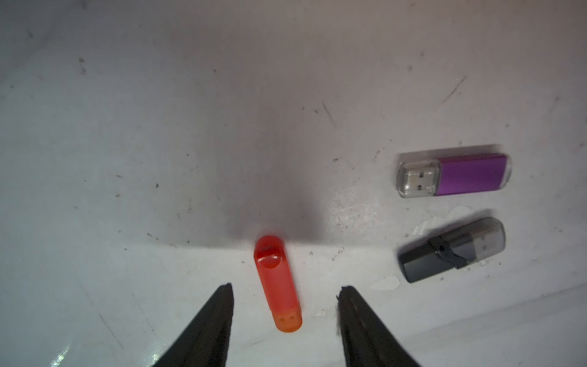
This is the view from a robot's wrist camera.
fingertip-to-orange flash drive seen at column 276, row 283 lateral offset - 0.8 cm left
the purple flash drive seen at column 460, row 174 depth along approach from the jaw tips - 2.4 cm
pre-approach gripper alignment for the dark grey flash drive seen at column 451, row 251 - 8.5 cm right and 0.8 cm up
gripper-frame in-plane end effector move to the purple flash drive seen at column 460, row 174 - 8.0 cm right and 4.7 cm up
